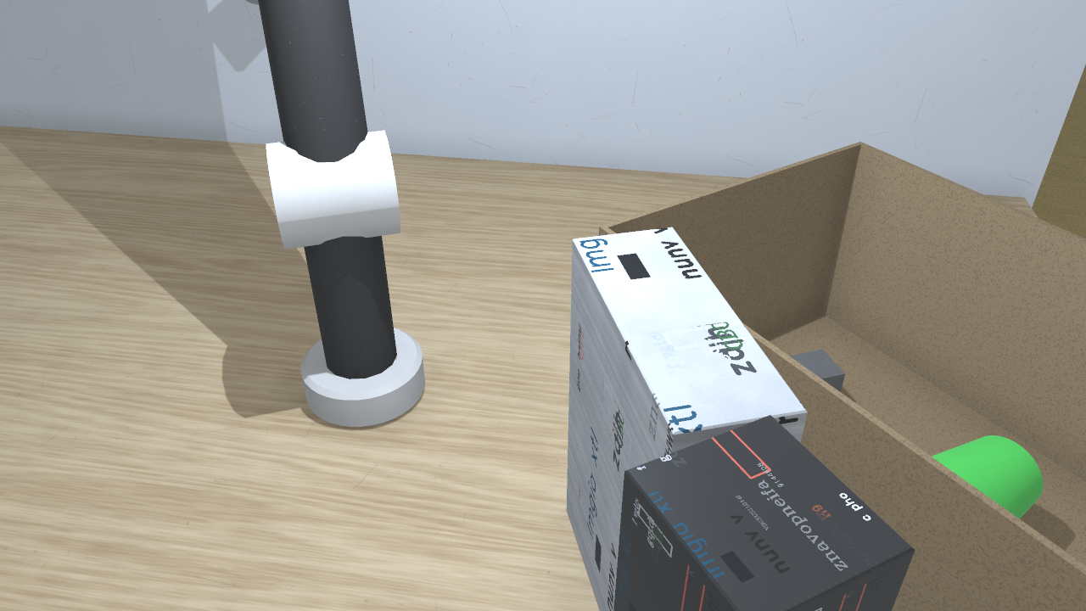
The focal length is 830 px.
> Tell me the distance between the camera and the spot at (252,50).
around 101.4 centimeters
> What's nearer the camera in this picture, the spot at (732,582) or the spot at (330,547)?
the spot at (732,582)
> Which is closer: the spot at (807,493), the spot at (944,182)?
the spot at (807,493)
